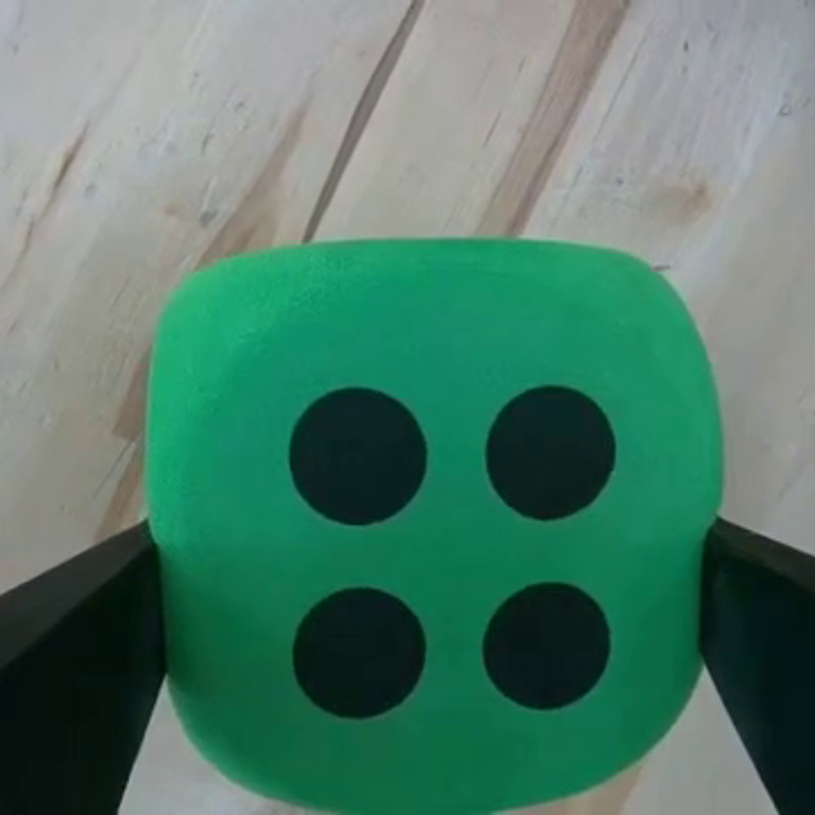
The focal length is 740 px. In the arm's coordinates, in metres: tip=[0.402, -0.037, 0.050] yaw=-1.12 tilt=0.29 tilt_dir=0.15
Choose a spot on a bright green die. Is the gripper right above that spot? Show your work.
Bright green die: at (435, 438)
Going straight down, the gripper lands at: (436, 541)
Gap right in the image: about -0.002 m
Gap up in the image: about 0.018 m
Image right, in the arm's axes = (cos(yaw), sin(yaw)) = (cos(-1.12), sin(-1.12)) = (0.436, -0.900)
Image up, in the arm's axes = (-sin(yaw), cos(yaw)) = (0.900, 0.436)
Move = gap right * image right + gap up * image up = -0.002 * (0.436, -0.900) + 0.018 * (0.900, 0.436) = (0.015, 0.010) m
Goal = tip + move = (0.402, -0.037) + (0.015, 0.010) = (0.417, -0.027) m
Length of the move = sqrt(0.015^2 + 0.010^2) = 0.018 m
Lined up (within 0.02 m)? 0.018 < 0.02, so yes
